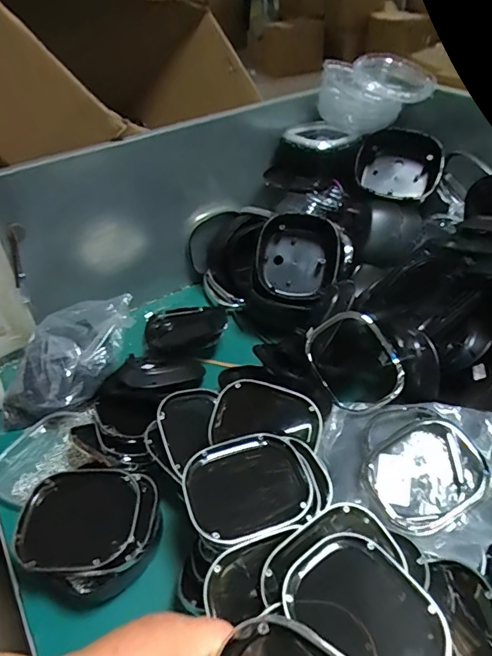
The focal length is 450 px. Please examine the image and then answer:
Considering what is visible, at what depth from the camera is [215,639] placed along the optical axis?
0.28 meters

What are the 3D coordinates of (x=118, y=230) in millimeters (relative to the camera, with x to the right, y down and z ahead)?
(-237, -182, 842)

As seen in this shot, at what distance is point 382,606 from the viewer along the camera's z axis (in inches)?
18.89

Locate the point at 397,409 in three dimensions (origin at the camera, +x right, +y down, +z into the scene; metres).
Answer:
(0.206, 0.111, 0.613)

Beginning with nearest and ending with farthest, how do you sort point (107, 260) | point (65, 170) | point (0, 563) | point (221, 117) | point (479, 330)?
1. point (479, 330)
2. point (65, 170)
3. point (221, 117)
4. point (107, 260)
5. point (0, 563)

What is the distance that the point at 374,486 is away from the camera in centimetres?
57.3

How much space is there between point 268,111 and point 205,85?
19.60 inches

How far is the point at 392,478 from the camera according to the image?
57.0 cm

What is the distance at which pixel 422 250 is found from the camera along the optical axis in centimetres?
73.1

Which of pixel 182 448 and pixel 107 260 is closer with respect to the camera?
pixel 182 448

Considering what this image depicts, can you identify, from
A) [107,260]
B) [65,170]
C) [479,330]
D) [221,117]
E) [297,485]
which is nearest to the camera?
[297,485]

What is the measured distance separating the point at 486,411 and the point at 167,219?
2.099 feet

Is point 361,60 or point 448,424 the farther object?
point 361,60

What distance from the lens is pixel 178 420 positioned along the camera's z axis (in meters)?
0.64

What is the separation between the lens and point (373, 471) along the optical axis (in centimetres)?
57.2

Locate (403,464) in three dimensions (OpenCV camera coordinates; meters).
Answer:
(0.200, 0.174, 0.575)

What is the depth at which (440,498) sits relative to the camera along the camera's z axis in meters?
0.54

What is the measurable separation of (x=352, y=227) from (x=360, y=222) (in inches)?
0.86

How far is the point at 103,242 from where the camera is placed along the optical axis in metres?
0.83

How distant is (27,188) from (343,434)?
581 mm

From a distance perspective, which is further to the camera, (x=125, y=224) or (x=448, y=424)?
(x=125, y=224)

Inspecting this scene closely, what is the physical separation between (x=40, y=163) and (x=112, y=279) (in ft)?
0.92

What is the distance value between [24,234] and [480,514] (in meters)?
0.75
